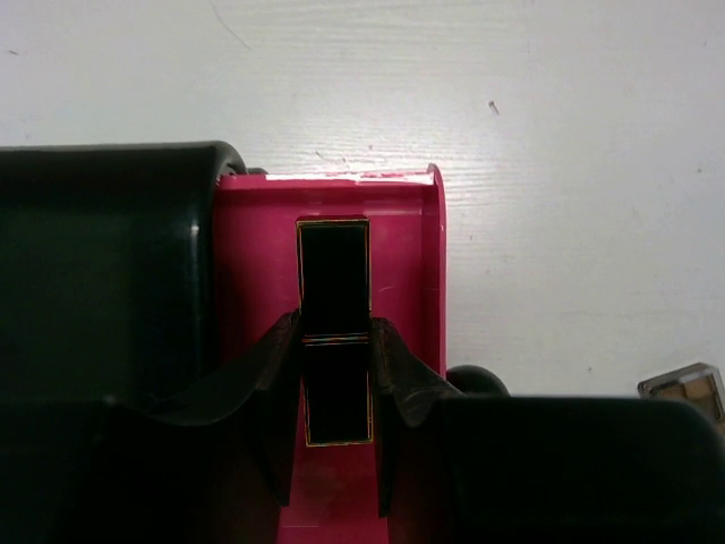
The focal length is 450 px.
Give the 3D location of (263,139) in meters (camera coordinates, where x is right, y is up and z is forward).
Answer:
(-0.063, 0.096, 0.311)

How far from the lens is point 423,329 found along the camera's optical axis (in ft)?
0.584

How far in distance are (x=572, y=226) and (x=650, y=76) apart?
115 mm

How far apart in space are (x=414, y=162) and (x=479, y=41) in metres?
0.094

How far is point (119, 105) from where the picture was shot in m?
0.311

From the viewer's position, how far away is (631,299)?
1.033 feet

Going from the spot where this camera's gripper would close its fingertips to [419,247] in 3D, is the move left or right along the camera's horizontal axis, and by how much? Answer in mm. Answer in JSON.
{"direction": "right", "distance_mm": 31}

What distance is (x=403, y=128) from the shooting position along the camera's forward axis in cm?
30.9

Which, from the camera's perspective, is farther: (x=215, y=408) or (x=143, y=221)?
(x=143, y=221)

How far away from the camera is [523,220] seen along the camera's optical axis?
31.2 centimetres

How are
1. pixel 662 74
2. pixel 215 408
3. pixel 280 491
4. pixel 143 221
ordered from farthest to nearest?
pixel 662 74
pixel 143 221
pixel 280 491
pixel 215 408

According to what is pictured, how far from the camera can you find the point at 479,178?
311 mm

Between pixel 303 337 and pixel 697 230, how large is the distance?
12.39 inches

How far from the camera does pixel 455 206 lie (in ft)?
1.026

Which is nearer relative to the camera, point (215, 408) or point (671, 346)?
point (215, 408)

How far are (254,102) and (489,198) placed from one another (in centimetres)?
17.8

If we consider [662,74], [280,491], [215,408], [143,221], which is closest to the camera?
[215,408]

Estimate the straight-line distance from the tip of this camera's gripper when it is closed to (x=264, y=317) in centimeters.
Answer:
4.1

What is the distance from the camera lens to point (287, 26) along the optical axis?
1.000ft

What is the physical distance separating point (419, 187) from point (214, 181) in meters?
0.071

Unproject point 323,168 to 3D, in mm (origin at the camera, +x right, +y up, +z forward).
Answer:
(-21, 76, 312)

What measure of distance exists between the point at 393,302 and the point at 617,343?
22.7 cm

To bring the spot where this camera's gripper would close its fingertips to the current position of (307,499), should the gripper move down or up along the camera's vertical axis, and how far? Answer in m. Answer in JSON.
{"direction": "down", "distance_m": 0.080}

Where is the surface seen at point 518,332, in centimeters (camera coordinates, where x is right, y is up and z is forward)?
(11.8, -4.0, 31.8)

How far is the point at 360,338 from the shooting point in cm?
14.0

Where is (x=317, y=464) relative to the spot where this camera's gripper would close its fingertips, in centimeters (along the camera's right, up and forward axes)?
(-1.0, -6.4, 4.1)

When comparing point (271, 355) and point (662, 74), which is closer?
point (271, 355)
